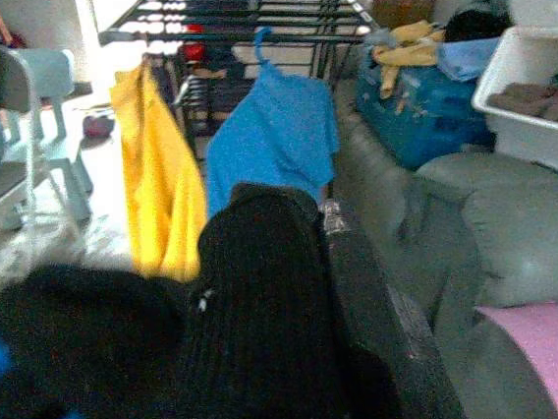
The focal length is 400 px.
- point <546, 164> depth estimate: 86 centimetres
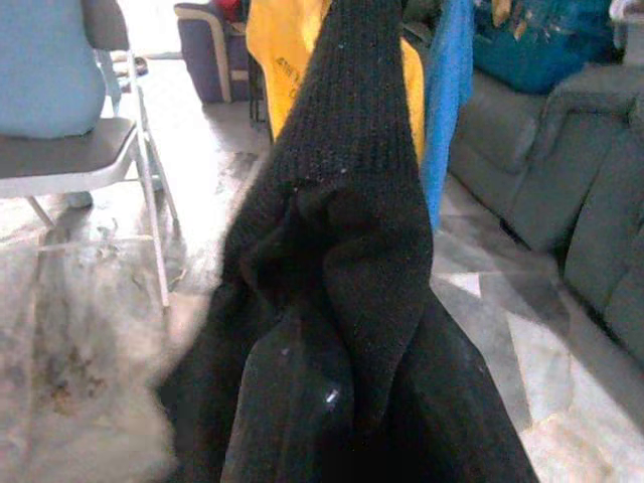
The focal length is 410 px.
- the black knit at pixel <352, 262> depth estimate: 7 centimetres
